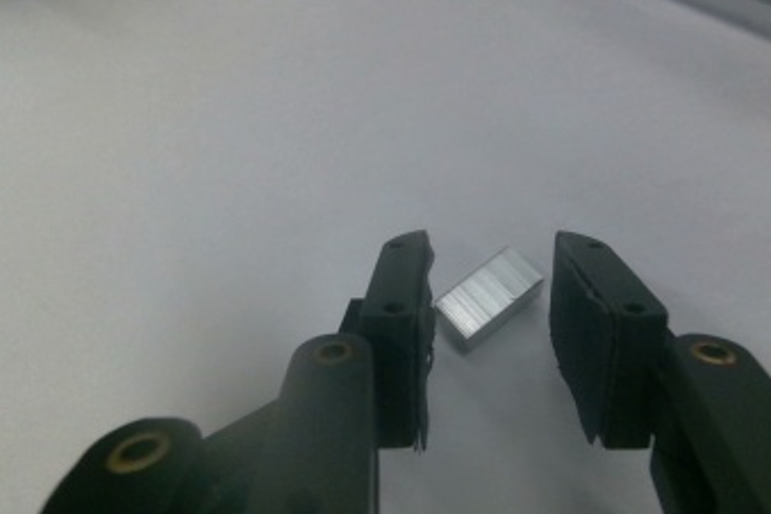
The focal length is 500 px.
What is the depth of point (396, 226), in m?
0.14
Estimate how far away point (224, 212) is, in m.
0.14
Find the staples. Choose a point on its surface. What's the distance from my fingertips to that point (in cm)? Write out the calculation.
Where the fingertips would meet: at (486, 269), depth ~ 11.2 cm
Staples: at (487, 299), depth ~ 11.6 cm
Ahead = object depth - fingertip depth = 11.6 - 11.2 = 0.4 cm
Right of the fingertips ~ 0.1 cm
Down from the fingertips ~ 0.7 cm
Total distance = sqrt(ahead**2 + right**2 + down**2) = sqrt(0.4**2 + 0.1**2 + 0.7**2) = 0.8 cm
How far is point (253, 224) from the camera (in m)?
0.14
